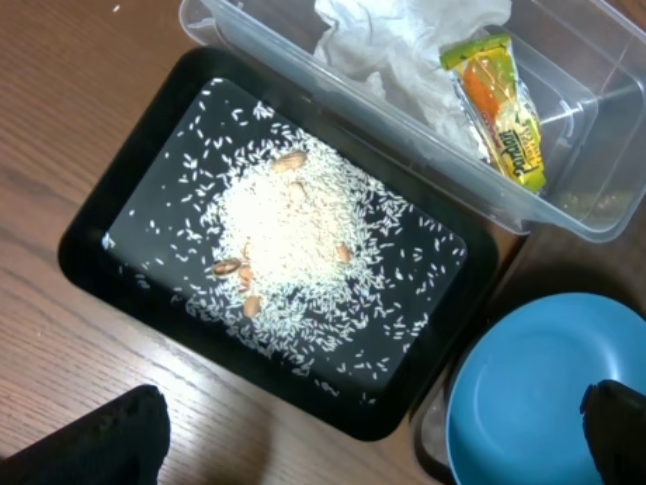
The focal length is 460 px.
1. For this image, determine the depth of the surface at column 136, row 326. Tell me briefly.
36.3 cm or so.
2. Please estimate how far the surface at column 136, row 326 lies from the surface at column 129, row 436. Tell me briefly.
Straight line: 29.9 cm.
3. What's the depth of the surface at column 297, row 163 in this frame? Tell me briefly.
The surface at column 297, row 163 sits about 35.9 cm away.
